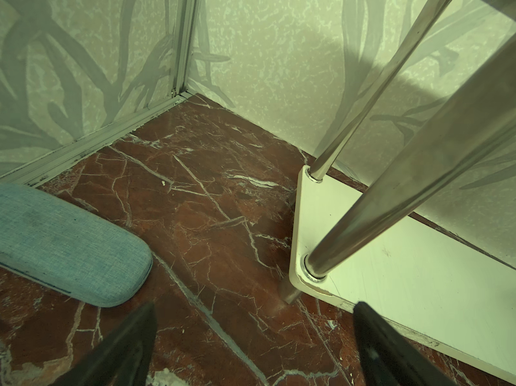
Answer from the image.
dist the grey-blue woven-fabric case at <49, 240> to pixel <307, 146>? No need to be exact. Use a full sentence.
In the real scene, the grey-blue woven-fabric case at <49, 240> and pixel <307, 146> are separated by 511 mm, point to point.
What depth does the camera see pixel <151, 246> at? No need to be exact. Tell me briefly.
Pixel <151, 246> lies at roughly 246 mm from the camera.
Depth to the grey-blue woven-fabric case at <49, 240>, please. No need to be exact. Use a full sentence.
In this image, the depth of the grey-blue woven-fabric case at <49, 240> is roughly 179 mm.
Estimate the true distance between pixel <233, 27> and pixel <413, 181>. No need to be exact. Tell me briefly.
As the crow flies, pixel <233, 27> to pixel <413, 181> is 487 mm.
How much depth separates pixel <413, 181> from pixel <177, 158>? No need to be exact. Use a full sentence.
The offset in depth of pixel <177, 158> relative to pixel <413, 181> is 216 mm.
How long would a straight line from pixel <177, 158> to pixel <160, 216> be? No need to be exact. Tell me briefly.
The distance separating pixel <177, 158> and pixel <160, 216> is roughly 115 mm.
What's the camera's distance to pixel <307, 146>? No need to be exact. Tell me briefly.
The depth of pixel <307, 146> is 562 mm.
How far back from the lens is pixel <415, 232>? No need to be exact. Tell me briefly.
The depth of pixel <415, 232> is 357 mm.
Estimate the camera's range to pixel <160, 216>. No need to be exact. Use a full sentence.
The estimated depth of pixel <160, 216> from the camera is 275 mm.
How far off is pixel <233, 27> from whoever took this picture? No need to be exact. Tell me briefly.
Measured from the camera, pixel <233, 27> is 466 mm away.
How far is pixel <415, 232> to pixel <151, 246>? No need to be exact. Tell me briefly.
The straight-line distance between pixel <415, 232> and pixel <151, 246> is 396 mm.
